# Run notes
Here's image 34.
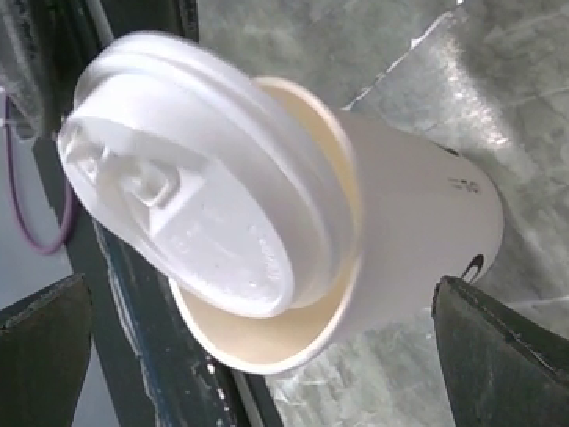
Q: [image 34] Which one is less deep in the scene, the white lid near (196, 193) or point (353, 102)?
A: The white lid near (196, 193).
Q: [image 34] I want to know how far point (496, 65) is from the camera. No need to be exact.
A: Approximately 25 centimetres.
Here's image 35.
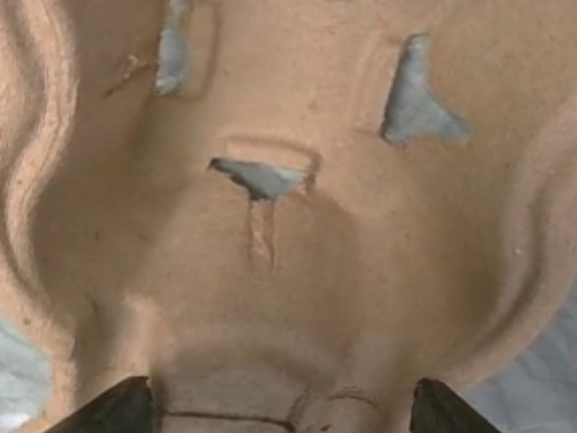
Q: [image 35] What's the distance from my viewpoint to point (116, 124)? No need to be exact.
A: Approximately 14 centimetres.
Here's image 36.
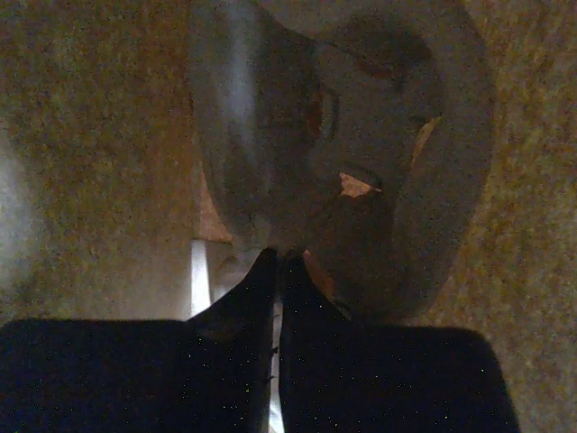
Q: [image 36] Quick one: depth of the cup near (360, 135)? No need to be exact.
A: Approximately 12 centimetres.
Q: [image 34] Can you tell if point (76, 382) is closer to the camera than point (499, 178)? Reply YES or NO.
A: YES.
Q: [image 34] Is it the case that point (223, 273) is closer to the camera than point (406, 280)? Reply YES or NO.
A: YES.
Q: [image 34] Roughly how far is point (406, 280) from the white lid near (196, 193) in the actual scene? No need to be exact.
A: Approximately 7 centimetres.
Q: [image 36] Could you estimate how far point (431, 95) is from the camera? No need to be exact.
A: Approximately 10 centimetres.
